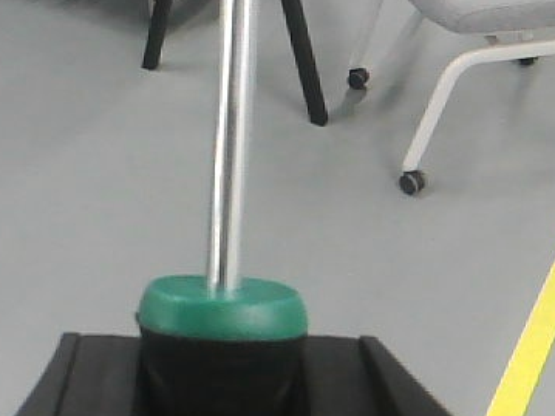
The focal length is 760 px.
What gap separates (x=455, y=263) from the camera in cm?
163.3

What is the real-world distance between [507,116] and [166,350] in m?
2.036

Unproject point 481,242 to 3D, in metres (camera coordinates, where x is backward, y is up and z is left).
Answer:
(-1.681, -0.072, -0.434)

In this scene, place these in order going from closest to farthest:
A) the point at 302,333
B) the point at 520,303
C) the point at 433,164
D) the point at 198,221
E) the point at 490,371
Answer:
1. the point at 302,333
2. the point at 490,371
3. the point at 520,303
4. the point at 198,221
5. the point at 433,164

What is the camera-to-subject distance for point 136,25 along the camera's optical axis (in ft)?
7.678

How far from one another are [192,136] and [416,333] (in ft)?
2.545

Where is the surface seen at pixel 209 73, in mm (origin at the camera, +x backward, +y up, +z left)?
(-2124, 378, 190)

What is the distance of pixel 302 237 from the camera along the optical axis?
5.501ft

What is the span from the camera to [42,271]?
1.581 meters

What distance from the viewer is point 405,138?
194.8 centimetres

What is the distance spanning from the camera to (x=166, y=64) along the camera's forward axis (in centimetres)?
218.2

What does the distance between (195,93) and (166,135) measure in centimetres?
20.0

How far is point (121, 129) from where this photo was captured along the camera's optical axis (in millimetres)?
1949

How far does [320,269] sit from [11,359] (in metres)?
0.636

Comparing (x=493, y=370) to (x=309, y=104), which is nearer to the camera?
(x=493, y=370)

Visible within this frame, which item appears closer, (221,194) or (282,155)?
(221,194)

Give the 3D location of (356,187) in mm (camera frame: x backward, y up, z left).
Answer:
(-1800, 48, -182)

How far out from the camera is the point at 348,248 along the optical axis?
165.8 cm

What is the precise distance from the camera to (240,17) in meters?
0.140

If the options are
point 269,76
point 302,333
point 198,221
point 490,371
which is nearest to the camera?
point 302,333

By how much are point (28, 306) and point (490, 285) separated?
0.930 m

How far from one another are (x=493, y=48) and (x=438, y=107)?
0.163m
